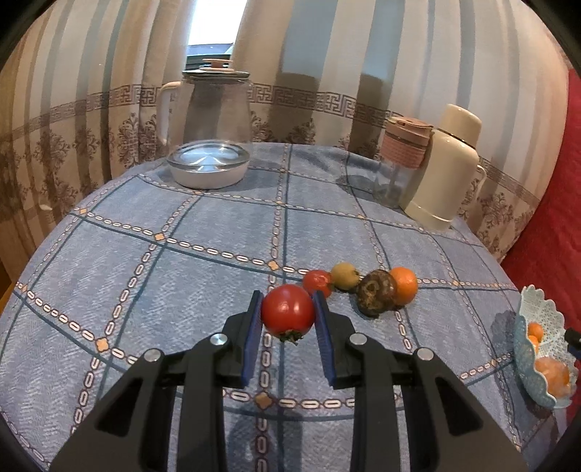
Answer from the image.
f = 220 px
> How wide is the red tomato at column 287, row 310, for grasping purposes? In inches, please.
The red tomato at column 287, row 310: about 1 in.
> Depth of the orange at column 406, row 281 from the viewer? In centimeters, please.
About 19 cm.
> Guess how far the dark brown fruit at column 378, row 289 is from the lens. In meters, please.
Roughly 0.18 m from the viewpoint.
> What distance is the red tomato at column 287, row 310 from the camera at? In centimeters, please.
Estimated at 10 cm.
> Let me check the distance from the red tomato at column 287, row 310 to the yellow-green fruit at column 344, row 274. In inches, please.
Approximately 5 in.
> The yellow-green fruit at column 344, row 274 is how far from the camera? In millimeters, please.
It's 206 mm away.
